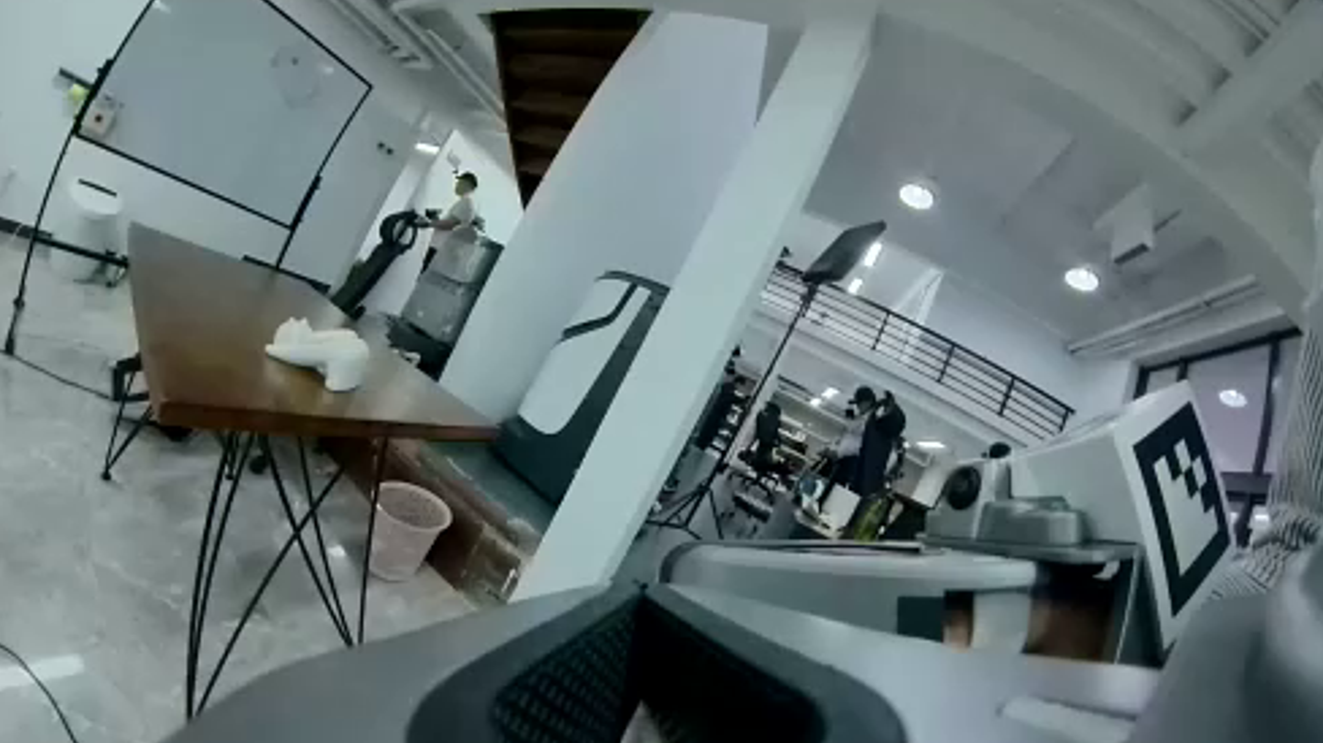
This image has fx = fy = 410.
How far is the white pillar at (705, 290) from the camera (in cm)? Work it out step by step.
Actual span ~ 22.5 cm
Edges: (679, 277), (746, 311)
Span in the image = sqrt((746 - 679)**2 + (311 - 277)**2) = 75 px
Depth = focal length * actual span / span in the image = 410 * 22.5 / 75 = 123.0 cm
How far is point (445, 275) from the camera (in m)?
2.801
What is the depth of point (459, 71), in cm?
286.2
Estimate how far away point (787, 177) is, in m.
1.128
